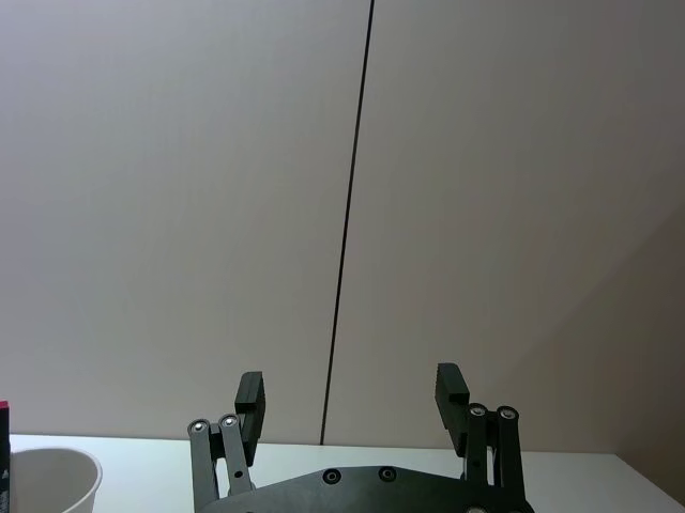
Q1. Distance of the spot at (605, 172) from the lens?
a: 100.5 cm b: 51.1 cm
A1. b

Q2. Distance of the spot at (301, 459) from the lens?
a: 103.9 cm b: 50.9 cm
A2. b

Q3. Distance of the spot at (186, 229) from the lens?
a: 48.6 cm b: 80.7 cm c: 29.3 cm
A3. a

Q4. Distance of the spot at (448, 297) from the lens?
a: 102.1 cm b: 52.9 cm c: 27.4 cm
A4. b

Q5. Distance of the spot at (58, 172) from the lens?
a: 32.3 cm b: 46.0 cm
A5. b

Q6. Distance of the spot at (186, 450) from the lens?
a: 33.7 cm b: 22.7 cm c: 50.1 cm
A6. c

